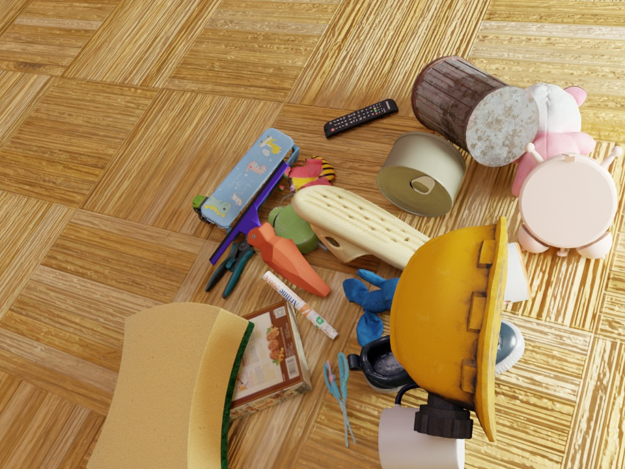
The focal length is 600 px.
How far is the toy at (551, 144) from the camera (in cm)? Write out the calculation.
Opposite edges: (535, 84), (518, 196)
True size across the view ≈ 18.1 cm
Size in the image = √((535 − 518)² + (196 − 84)²) = 113 px
Depth = focal length × true size / size in the image = 600 × 18.1 / 113 = 96.1 cm
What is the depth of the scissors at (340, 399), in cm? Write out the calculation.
Opposite edges: (337, 354), (348, 444)
True size across the view ≈ 12.4 cm
Size in the image = √((348 − 337)² + (444 − 354)²) = 91 px
Depth = focal length × true size / size in the image = 600 × 12.4 / 91 = 81.8 cm
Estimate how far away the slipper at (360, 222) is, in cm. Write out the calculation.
Opposite edges: (294, 193), (407, 263)
True size across the view ≈ 21.1 cm
Size in the image = √((407 − 294)² + (263 − 193)²) = 133 px
Depth = focal length × true size / size in the image = 600 × 21.1 / 133 = 95.2 cm
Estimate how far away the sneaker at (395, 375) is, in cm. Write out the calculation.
Opposite edges: (349, 369), (524, 338)
True size across the view ≈ 24.2 cm
Size in the image = √((524 − 349)² + (369 − 338)²) = 178 px
Depth = focal length × true size / size in the image = 600 × 24.2 / 178 = 81.6 cm
